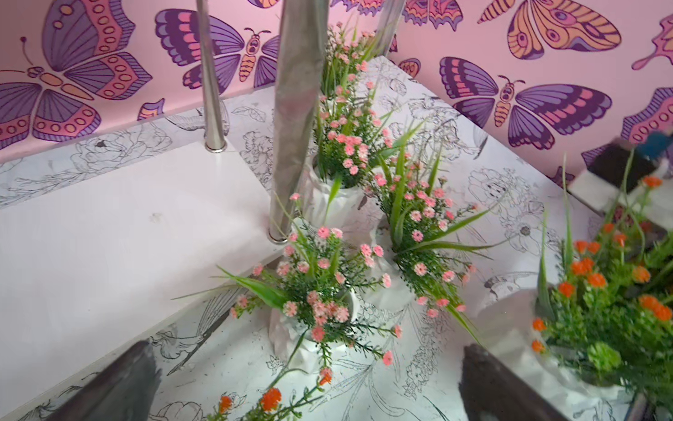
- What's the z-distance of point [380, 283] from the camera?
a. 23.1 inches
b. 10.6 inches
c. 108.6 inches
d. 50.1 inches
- b
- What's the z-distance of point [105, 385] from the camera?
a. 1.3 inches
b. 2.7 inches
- b
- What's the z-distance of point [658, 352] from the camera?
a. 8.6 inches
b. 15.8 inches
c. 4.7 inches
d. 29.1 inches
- a
